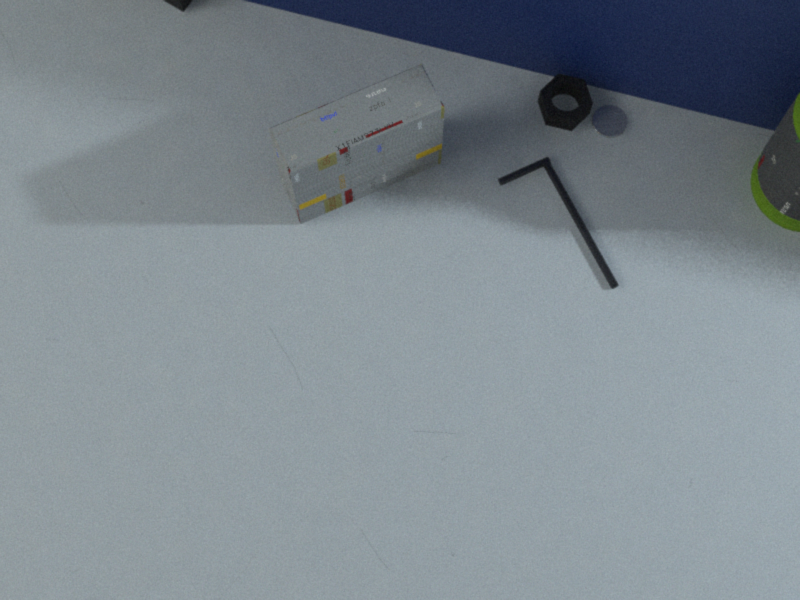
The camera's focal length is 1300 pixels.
Where along the depth axis is the nut at (x=566, y=88), counting from the camera, in centimeters?
approx. 71.7 centimetres

Camera-to-pixel (x=65, y=449) range, in centimeters?
approx. 66.5 centimetres

Could you estimate how far the coin at (x=609, y=121) is from the camera, in centimeters?
approx. 71.6 centimetres

Kindly provide the distance between the box at (x=359, y=143) and the nut at (x=566, y=88). (in centimeters)
approx. 14.2 centimetres

How far away does the hex key at (x=570, y=209) sit from the point where this was shot, in centimeters?
approx. 69.9 centimetres

dist the coin at (x=609, y=121) to the hex key at (x=570, y=209), in centimeters?
approx. 5.8 centimetres

From this vantage point, how far off is the box at (x=359, y=143), in centimeters?
approx. 63.8 centimetres

